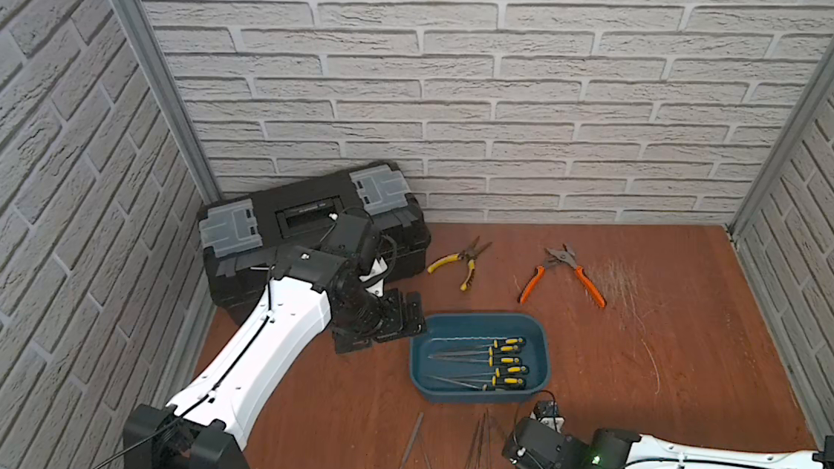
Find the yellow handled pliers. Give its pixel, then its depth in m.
(471, 252), 1.173 m
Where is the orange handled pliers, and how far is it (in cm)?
(555, 258), 116.3 cm
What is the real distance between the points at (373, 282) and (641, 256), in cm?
69.8
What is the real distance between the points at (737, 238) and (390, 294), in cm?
92.0
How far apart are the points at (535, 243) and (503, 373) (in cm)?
35.1
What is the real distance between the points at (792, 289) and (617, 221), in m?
0.384
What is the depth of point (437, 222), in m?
1.268
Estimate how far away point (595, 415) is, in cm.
94.5
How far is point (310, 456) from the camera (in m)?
0.895
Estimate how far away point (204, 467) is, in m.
0.425
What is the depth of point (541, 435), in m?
0.652
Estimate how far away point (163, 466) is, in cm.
48.0
